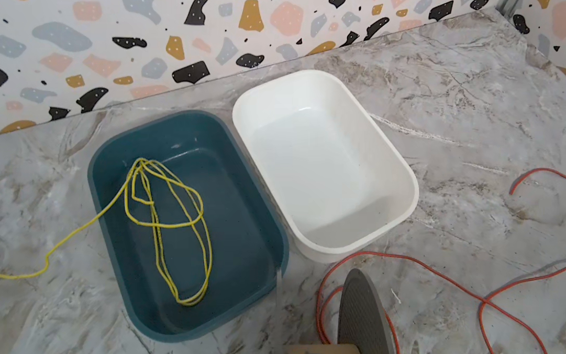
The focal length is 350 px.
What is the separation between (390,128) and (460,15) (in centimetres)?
33.6

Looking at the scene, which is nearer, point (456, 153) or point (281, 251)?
point (281, 251)

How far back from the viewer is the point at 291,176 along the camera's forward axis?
48.2 centimetres

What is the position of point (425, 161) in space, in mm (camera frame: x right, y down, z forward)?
(209, -20, 504)

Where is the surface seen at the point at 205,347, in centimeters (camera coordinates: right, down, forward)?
(-8.1, 16.8, 37.6)

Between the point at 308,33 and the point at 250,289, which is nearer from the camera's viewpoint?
the point at 250,289

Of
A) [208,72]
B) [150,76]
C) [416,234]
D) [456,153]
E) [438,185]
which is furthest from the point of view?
[208,72]

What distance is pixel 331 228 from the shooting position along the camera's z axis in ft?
1.462

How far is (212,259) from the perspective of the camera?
0.421 metres

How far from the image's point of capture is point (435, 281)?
1.358 ft

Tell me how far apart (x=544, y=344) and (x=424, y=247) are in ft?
0.518

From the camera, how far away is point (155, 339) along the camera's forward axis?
1.048 ft

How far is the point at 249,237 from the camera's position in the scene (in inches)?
17.12

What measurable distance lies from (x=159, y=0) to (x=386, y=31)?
41.7cm

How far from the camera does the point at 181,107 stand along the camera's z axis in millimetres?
535

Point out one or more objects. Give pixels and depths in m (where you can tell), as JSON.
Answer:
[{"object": "yellow wire", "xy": [157, 237]}, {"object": "blue tub", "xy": [241, 227], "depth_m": 0.441}]

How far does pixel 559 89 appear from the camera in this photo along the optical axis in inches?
23.19

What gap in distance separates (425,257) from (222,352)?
25.9 cm
